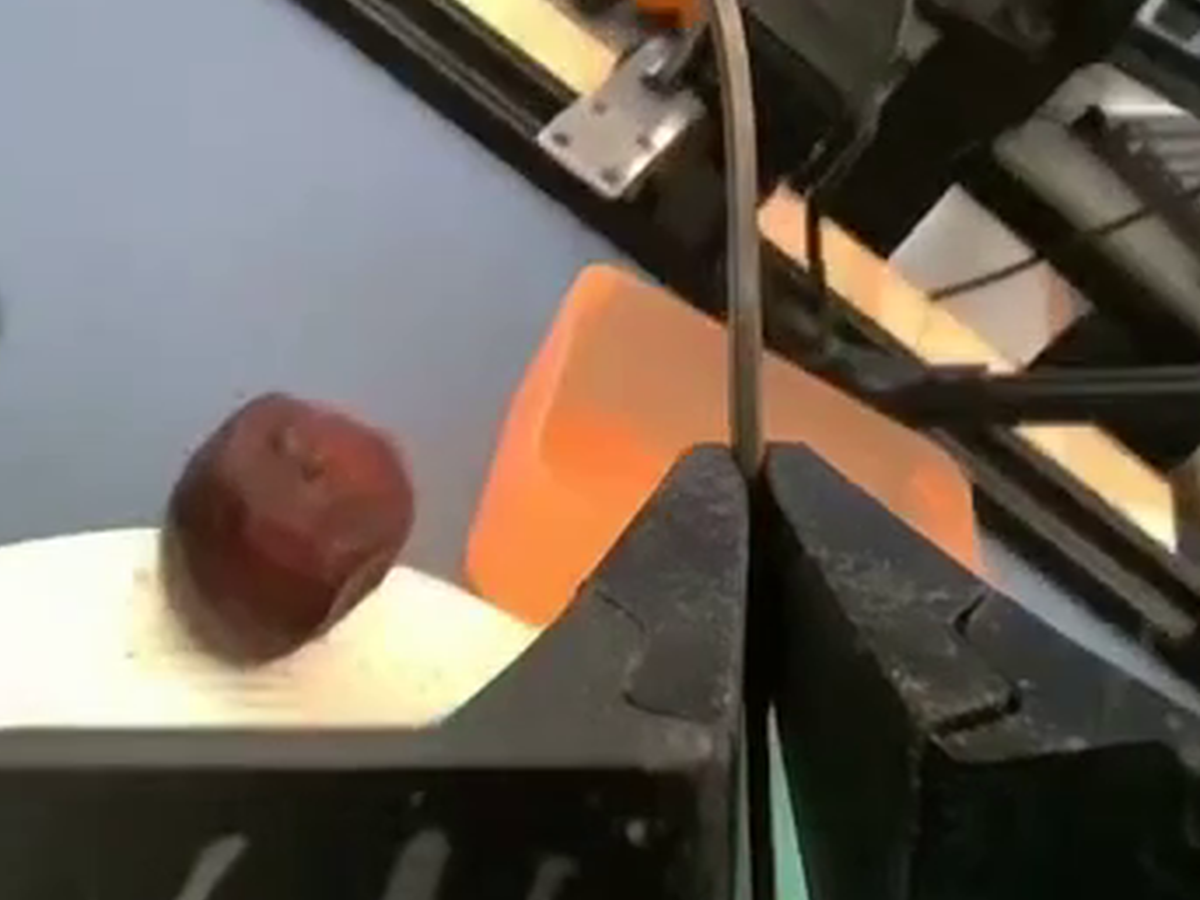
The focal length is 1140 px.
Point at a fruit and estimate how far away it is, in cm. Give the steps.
Pixel: (292, 499)
Opposite edges: (183, 619), (374, 429)
Apparent size = √((374 − 183)² + (619 − 429)²) = 269 px
Physical size ≈ 6.9 cm
Distance = focal length × physical size ÷ apparent size = 1140 × 6.9 ÷ 269 = 29.2 cm
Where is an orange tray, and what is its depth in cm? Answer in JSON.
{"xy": [617, 404], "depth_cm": 45.4}
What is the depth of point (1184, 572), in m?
0.618
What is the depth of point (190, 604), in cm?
29.4
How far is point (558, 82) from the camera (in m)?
0.612
